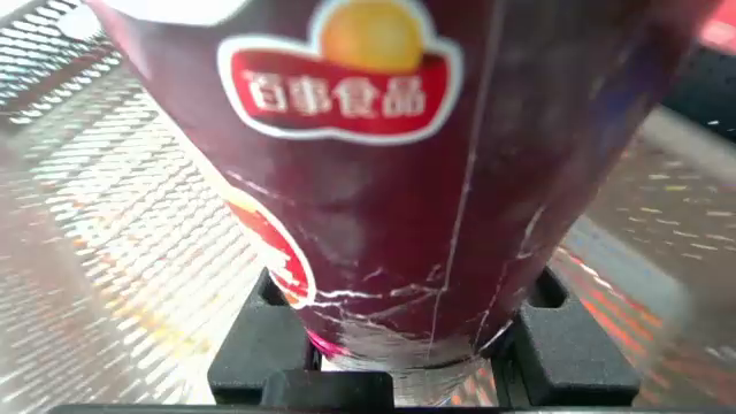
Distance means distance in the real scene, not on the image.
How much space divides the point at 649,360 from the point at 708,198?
0.093 m

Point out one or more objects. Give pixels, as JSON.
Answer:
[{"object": "can", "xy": [426, 197]}]

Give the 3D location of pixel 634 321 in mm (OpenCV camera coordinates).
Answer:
(155, 62, 220)

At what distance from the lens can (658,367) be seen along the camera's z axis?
204mm

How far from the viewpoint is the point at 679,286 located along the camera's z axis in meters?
0.217

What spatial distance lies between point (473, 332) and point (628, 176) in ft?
0.688

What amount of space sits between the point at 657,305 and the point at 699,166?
3.18 inches

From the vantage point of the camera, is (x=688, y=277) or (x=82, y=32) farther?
(x=82, y=32)

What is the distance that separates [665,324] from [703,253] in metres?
0.045

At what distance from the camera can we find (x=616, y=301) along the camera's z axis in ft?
0.749

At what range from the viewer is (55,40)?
31.1 cm

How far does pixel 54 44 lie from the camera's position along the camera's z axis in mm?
312

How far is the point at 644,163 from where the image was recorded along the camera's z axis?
216 mm

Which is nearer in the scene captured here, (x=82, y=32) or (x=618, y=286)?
(x=618, y=286)

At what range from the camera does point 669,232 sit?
0.221m

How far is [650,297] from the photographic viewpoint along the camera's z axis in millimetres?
223

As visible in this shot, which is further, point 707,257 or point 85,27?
point 85,27

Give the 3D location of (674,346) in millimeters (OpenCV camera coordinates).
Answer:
(167, 72, 206)
